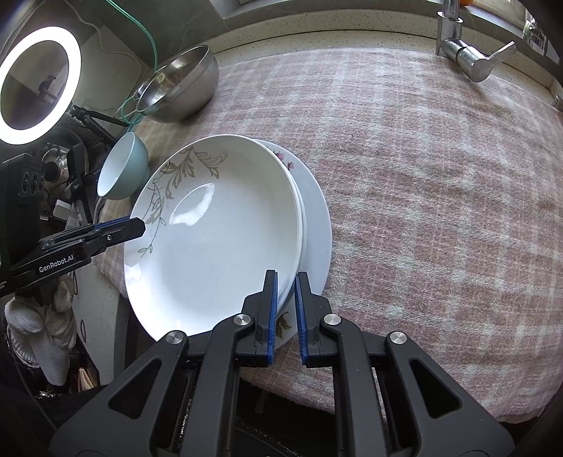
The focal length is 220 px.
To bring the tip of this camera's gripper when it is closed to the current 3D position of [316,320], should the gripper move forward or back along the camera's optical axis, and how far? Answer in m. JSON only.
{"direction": "back", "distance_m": 0.048}

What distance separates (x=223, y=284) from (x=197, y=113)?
0.860 feet

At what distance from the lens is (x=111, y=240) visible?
144mm

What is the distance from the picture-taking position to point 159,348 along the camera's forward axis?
0.06 metres

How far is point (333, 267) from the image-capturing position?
0.532 feet

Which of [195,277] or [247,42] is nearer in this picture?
[195,277]

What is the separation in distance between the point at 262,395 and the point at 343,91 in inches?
12.77

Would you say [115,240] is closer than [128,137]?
Yes

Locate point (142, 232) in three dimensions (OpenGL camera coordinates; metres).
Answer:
(-0.132, -0.009, -0.175)

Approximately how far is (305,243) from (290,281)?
0.03 meters

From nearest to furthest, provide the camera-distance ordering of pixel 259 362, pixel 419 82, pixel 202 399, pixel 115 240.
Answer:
pixel 202 399, pixel 259 362, pixel 115 240, pixel 419 82

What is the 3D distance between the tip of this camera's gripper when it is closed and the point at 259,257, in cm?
3.4

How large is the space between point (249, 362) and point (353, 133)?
195 millimetres

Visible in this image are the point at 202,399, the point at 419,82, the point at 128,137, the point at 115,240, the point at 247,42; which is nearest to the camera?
the point at 202,399

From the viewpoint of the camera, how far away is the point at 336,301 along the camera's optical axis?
0.505ft

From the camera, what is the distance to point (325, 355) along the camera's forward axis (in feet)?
0.21

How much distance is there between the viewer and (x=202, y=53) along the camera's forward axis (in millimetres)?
244

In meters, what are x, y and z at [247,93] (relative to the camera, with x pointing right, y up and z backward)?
(-0.048, 0.177, -0.257)

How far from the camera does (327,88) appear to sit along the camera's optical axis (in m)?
0.21

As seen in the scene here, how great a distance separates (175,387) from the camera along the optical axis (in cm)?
4.8

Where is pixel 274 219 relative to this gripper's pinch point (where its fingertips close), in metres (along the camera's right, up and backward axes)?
(-0.007, 0.039, -0.027)

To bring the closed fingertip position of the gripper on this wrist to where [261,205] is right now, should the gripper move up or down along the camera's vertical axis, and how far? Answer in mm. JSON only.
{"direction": "up", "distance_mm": 49}

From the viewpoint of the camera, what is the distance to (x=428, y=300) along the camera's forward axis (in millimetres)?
128

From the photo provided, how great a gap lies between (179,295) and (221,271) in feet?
0.16

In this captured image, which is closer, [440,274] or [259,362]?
[259,362]

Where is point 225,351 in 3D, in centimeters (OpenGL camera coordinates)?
(-1.9, -4.2, -6.1)

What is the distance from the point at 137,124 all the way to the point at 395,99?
0.58 metres
